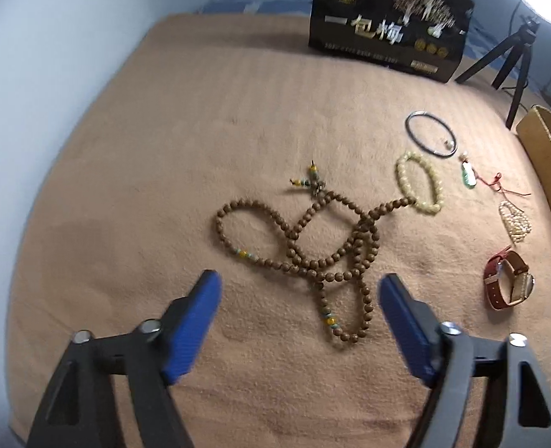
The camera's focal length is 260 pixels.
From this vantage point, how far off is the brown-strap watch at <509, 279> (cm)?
17
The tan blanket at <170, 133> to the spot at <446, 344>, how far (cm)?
28
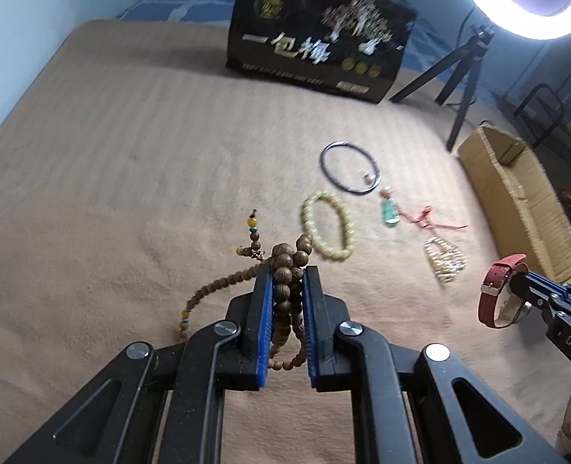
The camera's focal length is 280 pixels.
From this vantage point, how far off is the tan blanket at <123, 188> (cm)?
23
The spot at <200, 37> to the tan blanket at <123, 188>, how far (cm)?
30
